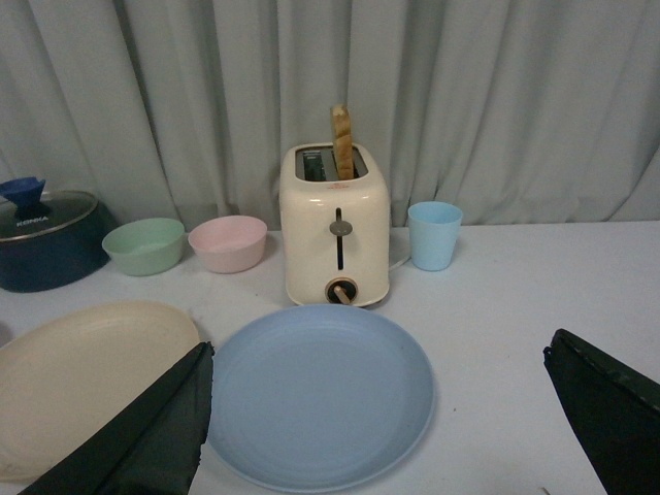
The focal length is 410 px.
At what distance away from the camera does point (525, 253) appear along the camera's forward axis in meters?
0.64

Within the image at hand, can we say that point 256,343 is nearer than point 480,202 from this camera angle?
Yes

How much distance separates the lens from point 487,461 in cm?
34.6

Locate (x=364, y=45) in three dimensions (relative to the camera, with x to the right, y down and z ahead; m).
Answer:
(0.045, -0.270, 0.533)

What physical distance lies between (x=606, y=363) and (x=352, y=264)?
15.59 inches

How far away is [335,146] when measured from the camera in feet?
1.65

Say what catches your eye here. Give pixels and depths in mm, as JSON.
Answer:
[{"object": "beige plate", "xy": [88, 377], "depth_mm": 429}, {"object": "blue plate", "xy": [320, 396], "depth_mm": 404}]

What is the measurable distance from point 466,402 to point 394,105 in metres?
0.39

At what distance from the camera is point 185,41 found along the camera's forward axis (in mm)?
522

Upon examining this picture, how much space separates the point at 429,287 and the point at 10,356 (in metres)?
0.50

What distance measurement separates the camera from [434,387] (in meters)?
0.39

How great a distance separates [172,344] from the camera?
1.526ft

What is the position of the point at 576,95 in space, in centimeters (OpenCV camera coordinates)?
(35.5, -22.6, 58.5)

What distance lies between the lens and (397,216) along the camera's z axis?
0.70 m

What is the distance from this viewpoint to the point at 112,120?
579 mm

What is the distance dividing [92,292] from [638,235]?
0.86m

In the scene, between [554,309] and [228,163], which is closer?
[554,309]

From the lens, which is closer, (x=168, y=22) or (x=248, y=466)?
(x=248, y=466)
